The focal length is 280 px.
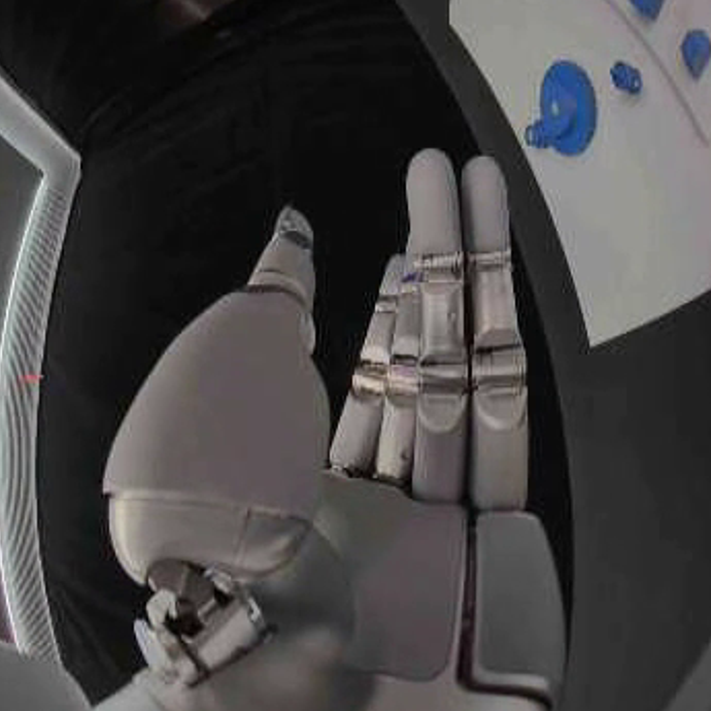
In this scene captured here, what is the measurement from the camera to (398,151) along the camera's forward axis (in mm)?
775

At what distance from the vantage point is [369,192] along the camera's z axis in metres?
0.767

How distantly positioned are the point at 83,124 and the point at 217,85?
986 millimetres

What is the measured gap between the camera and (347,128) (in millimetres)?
809

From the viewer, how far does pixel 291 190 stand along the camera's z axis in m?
0.799

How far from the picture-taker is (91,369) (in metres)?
0.805

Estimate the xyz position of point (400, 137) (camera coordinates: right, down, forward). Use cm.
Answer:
(15.8, -54.6, 78.2)

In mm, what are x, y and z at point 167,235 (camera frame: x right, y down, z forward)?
(-681, -339, 841)

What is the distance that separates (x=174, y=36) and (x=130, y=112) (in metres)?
0.460

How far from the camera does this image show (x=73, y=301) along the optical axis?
86.9 centimetres

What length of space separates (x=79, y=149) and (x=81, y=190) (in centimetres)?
31.2

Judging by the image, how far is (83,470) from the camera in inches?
29.18

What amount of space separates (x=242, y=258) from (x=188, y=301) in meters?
0.216

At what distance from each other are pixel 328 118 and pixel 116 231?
0.987m

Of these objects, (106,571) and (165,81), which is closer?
(106,571)

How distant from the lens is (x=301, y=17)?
35.26 inches

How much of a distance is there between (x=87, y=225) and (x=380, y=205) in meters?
1.426

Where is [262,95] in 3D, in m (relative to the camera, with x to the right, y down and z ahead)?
(-0.349, -0.819, 0.877)

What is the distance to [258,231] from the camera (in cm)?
79.3

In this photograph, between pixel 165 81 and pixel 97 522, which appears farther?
pixel 165 81
